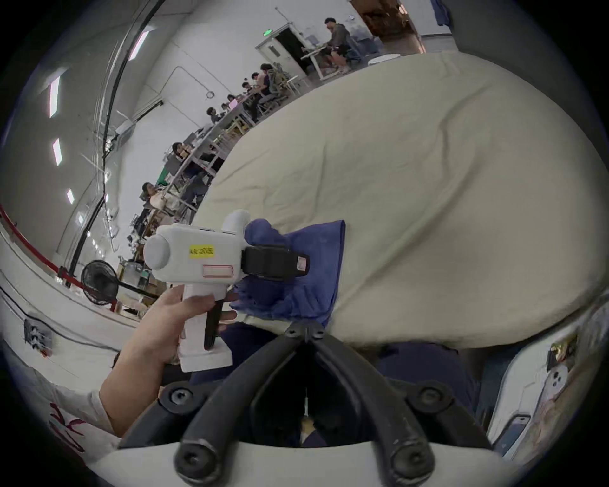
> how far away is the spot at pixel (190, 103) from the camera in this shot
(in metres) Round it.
5.24
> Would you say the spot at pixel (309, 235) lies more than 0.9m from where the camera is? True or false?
false
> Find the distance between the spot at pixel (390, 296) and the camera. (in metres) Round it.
0.24
